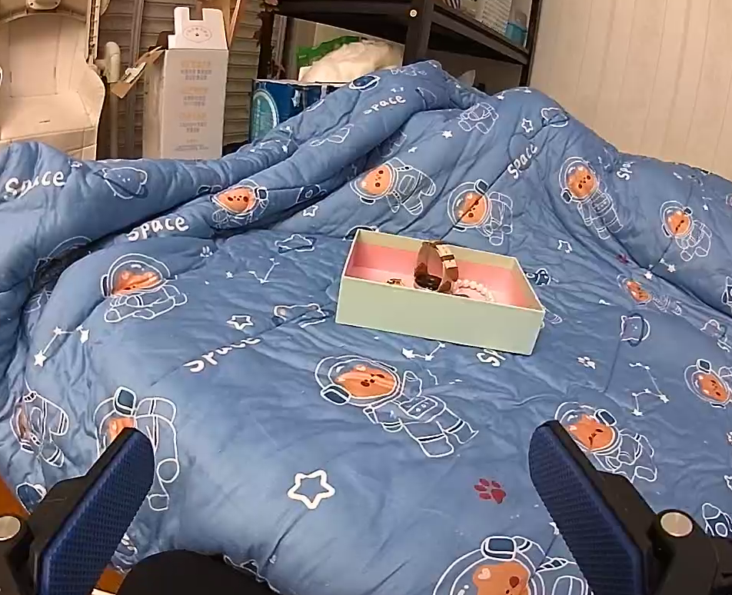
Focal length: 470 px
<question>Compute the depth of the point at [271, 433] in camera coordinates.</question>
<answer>290mm</answer>
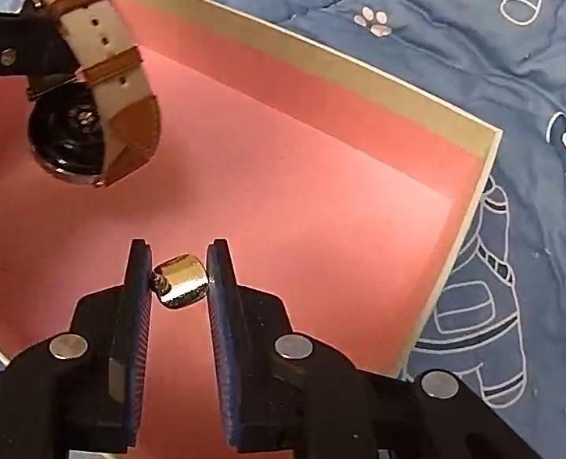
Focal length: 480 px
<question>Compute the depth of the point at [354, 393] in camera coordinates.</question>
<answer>72mm</answer>
